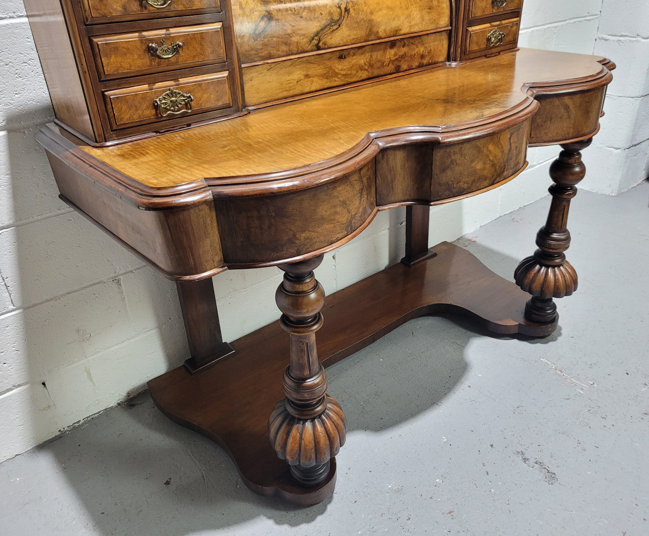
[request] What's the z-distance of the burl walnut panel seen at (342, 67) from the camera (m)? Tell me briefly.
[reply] Maybe 2.17 meters.
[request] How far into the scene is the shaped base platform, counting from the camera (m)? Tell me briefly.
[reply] 2.55 meters, roughly.
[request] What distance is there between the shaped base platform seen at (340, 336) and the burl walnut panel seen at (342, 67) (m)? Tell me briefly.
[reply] Around 0.83 meters, point to point.
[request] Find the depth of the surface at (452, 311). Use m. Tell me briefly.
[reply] 2.73 meters.
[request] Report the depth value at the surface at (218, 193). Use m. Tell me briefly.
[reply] 1.61 meters or so.
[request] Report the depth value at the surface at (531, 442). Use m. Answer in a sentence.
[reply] It's roughly 2.23 meters from the lens.
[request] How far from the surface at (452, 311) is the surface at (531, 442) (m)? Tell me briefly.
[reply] ~0.61 meters
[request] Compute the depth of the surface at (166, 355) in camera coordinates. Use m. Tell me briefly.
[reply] Maybe 2.47 meters.
